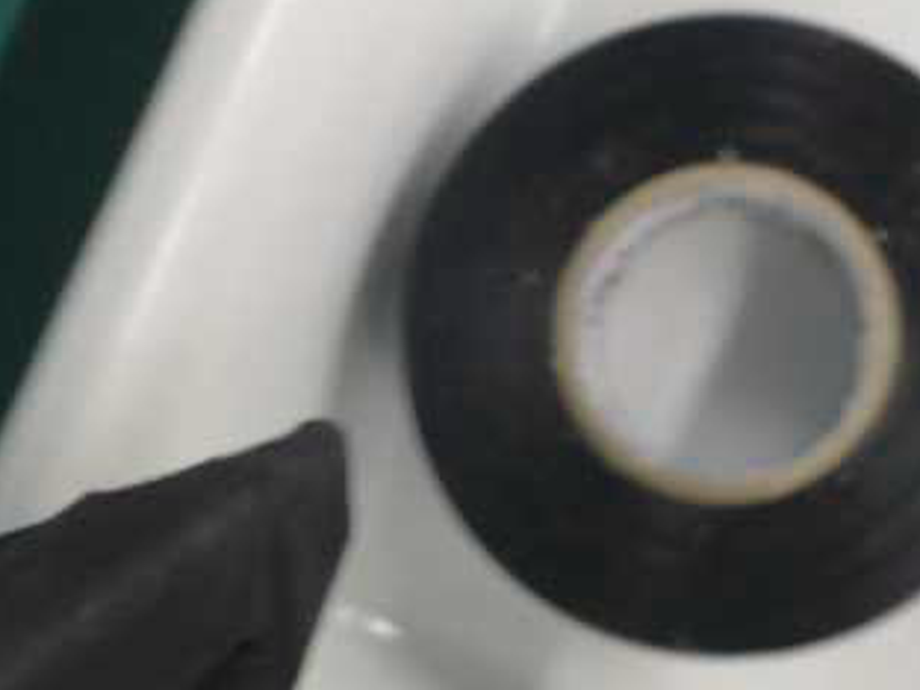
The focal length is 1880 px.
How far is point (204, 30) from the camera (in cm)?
17.3
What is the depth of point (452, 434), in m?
0.200
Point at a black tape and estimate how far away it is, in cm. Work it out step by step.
Position in the image: (720, 579)
Edge pixels: (587, 621), (859, 45)
Apparent span = sqrt((859 - 587)^2 + (621 - 45)^2) = 637 px
Actual span ≈ 6.7 cm
Distance from the camera = focal length * actual span / apparent span = 1880 * 6.7 / 637 = 19.8 cm
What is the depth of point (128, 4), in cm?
22.3
